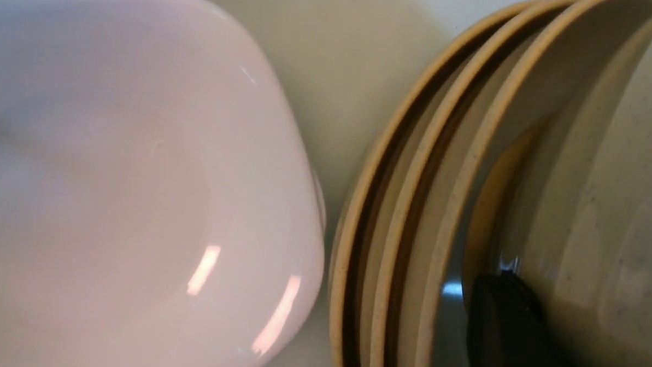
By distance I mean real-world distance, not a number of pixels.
Kindly provide the distance between the spot at pixel x=522, y=309 and the spot at pixel x=271, y=184. Tell me briefly.
=> The distance is about 86 millimeters.
When you look at this photo, can you tell me which of the two, the spot at pixel x=522, y=309 or the spot at pixel x=271, y=184, is positioned farther away from the camera that took it? Tell me briefly.
=> The spot at pixel x=271, y=184 is further away.
If I drew a straight line from the spot at pixel x=44, y=240 to the spot at pixel x=151, y=236, how long would it be? Tell me briefly.
=> They're about 28 millimeters apart.
From the camera, how far is the spot at pixel x=150, y=124? Tell me briefly.
=> The camera is 147 millimeters from the spot at pixel x=150, y=124.
Distance of the spot at pixel x=299, y=40 from the lens? Tell me briefly.
=> About 220 millimeters.
